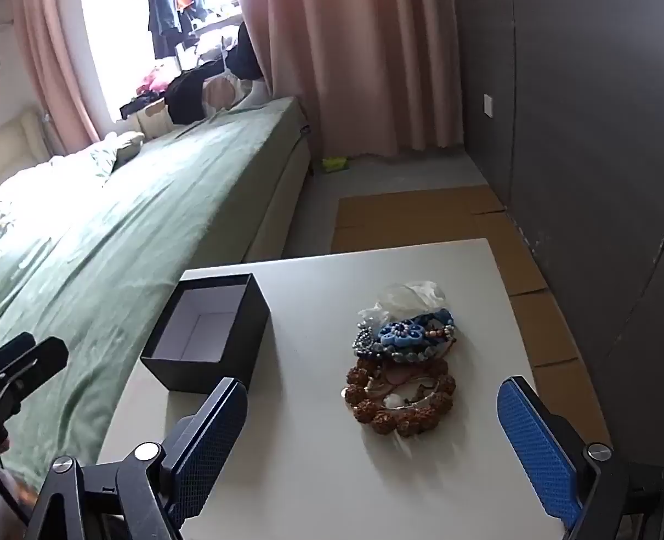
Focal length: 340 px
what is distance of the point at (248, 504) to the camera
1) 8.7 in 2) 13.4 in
1) 8.7 in

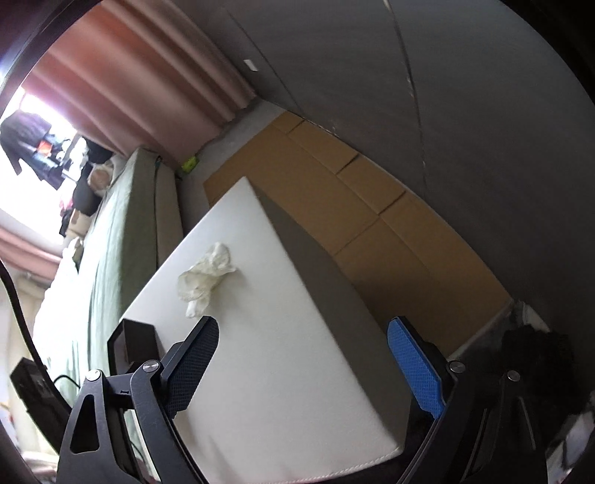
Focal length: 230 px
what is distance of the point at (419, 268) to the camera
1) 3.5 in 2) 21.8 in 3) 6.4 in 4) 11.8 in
2) 21.8 in

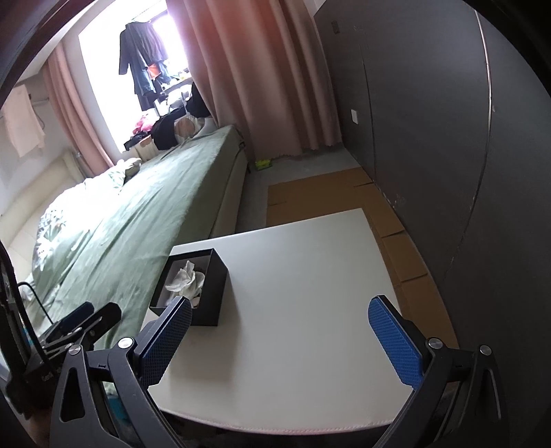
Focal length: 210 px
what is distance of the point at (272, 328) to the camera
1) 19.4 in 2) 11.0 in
2) 11.0 in

